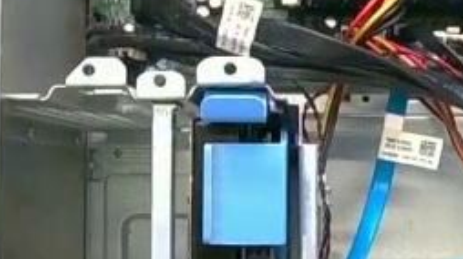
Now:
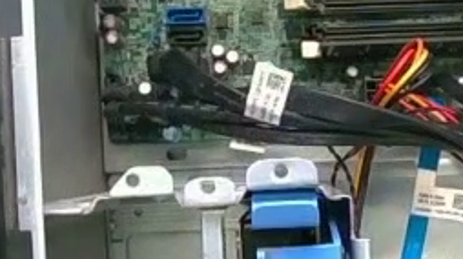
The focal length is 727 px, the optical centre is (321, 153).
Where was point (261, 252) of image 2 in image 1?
[208, 146]
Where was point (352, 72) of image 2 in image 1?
[331, 22]
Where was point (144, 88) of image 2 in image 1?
[128, 28]
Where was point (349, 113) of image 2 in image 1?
[318, 48]
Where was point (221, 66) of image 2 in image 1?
[204, 11]
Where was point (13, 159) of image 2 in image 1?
out of view
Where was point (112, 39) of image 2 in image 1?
out of view
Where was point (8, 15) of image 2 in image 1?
out of view
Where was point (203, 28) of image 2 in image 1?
out of view
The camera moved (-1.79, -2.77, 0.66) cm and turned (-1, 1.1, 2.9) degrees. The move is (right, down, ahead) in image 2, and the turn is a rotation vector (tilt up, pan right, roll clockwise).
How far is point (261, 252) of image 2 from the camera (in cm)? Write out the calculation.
Same point in image 1: (208, 146)
Lens distortion: small
With the camera's turn undone = (208, 146) rotated by (1, -1.1, -2.9) degrees = (193, 139)
Parallax in y = 139 - 252 = -113 px
Pixels from centre = 139 - 153 = -14 px
Depth = (focal length × move down - pixels from centre × move ahead) / parallax = (727 × (-2.77) - (-14) × 0.66) / (-113) = (-2013.79 - (-9.24)) / (-113) = -2004.55 / (-113) = 17.7 cm
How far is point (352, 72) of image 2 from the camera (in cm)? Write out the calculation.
Same point in image 1: (331, 22)
Lens distortion: small
With the camera's turn undone = (331, 22) rotated by (1, -1.1, -2.9) degrees = (310, 9)
Parallax in y = 9 - 72 = -63 px
Pixels from centre = 9 - 153 = -144 px
Depth = (focal length × move down - pixels from centre × move ahead) / parallax = (727 × (-2.77) - (-144) × 0.66) / (-63) = (-2013.79 - (-95.04)) / (-63) = -1918.75 / (-63) = 30.5 cm
